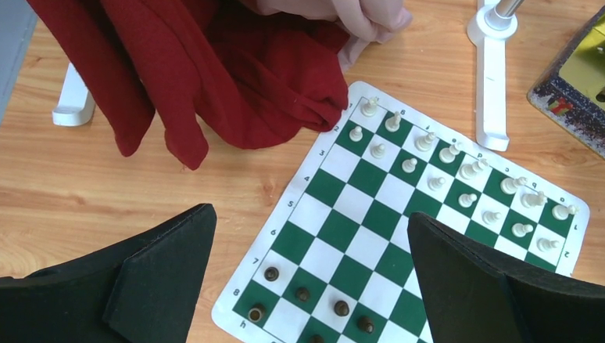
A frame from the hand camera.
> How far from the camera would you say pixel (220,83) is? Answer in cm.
Roughly 28.0 centimetres
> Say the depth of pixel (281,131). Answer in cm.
Roughly 40.2 centimetres
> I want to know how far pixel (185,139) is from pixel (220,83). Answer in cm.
Roughly 5.7 centimetres
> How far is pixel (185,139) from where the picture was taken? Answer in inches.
Roughly 10.2 inches
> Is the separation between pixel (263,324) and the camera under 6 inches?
Nope
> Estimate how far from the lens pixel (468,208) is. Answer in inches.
Roughly 15.5 inches
